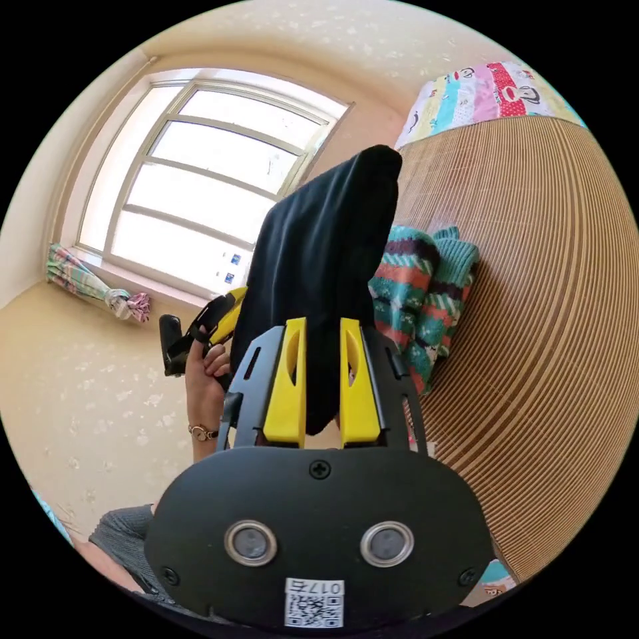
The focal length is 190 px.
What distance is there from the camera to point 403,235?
282 millimetres

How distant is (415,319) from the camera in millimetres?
268

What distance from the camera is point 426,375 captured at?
0.239 metres

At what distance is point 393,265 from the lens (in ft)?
0.981

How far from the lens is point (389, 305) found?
0.303 m

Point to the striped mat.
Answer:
(552, 319)

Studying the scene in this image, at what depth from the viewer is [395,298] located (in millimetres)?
291

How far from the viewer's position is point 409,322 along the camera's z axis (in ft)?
0.877
